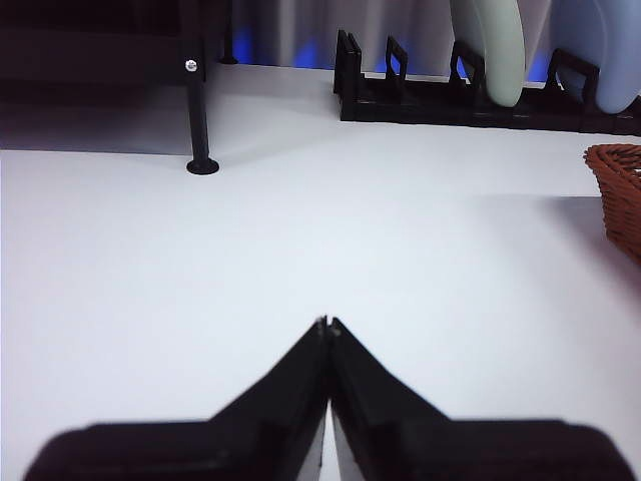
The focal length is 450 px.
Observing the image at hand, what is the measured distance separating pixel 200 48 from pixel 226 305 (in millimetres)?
207

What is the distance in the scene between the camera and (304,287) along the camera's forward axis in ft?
0.981

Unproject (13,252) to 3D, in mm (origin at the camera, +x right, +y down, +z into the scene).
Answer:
(-209, 7, 304)

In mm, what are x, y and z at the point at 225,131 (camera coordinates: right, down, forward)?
(-110, -118, 491)

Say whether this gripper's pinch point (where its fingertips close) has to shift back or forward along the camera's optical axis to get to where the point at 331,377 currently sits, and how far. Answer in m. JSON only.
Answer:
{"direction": "back", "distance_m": 0.023}

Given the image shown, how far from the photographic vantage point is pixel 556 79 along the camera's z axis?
2.091 ft

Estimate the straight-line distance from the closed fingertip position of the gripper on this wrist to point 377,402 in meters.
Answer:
0.050

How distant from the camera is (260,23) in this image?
2.266ft

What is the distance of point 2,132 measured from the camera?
0.444 metres

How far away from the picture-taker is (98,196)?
1.203 feet

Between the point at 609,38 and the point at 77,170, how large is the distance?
566 millimetres

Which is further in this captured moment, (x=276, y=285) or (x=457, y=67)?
(x=457, y=67)

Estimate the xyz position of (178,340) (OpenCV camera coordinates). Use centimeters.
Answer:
(-8.4, 5.5, 25.5)

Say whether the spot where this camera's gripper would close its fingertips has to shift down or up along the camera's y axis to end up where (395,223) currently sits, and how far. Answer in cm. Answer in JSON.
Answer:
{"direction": "up", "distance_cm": 4.1}

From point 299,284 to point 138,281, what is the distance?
103 mm

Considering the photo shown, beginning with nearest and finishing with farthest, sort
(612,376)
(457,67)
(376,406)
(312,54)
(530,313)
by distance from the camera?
(376,406)
(612,376)
(530,313)
(457,67)
(312,54)

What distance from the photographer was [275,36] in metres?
0.701

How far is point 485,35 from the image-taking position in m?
0.497

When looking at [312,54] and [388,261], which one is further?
[312,54]

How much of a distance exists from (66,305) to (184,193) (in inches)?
5.53

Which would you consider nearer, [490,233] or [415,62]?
[490,233]

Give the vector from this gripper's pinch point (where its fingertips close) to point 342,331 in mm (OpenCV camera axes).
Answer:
(4, -3, -12)

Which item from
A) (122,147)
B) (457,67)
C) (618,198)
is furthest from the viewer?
(457,67)

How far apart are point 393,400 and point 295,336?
0.604ft

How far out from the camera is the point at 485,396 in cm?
24.1

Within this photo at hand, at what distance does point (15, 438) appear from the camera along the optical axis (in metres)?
0.203

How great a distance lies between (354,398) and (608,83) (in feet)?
1.949
